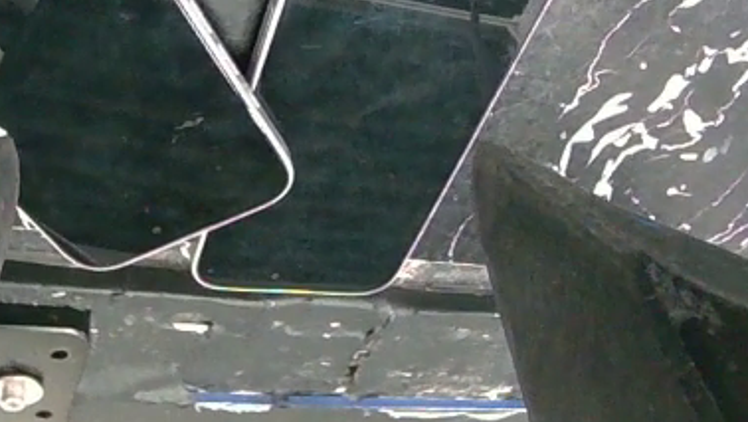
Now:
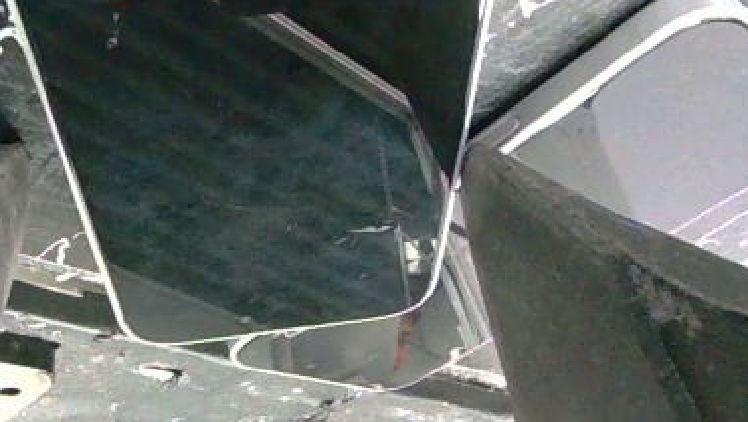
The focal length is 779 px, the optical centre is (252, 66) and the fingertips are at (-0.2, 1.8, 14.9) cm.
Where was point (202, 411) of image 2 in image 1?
[257, 359]
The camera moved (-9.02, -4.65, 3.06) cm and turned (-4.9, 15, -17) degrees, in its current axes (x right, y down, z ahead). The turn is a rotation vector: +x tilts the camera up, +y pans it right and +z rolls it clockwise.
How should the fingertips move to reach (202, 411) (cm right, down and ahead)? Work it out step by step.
Match in image 1: (257, 359)
Lens distortion: small
With the camera's turn undone = (257, 359) rotated by (4.9, -15, 17) degrees = (-25, 256)
Parallax in x = -25 − 202 = -227 px
Pixels from centre = -25 − 252 = -277 px
Depth = (focal length × move right − pixels from centre × move ahead) / parallax = (779 × (-9.02) − (-277) × 3.06) / (-227) = (-7026.58 − (-847.62)) / (-227) = -6178.96 / (-227) = 27.2 cm
Right of the camera = (x − centre x) × depth / focal length = (202 − 252) × 27.2 / 779 = -1.7 cm
Down from the camera = (y − centre y) × depth / focal length = (411 − 66) × 27.2 / 779 = 12.0 cm
Offset = (right, down, depth) − fingertips = (-1.7, 12.0, 27.2) − (-0.2, 1.8, 14.9) = (-1.5, 10.2, 12.3) cm
Between the fingers? no
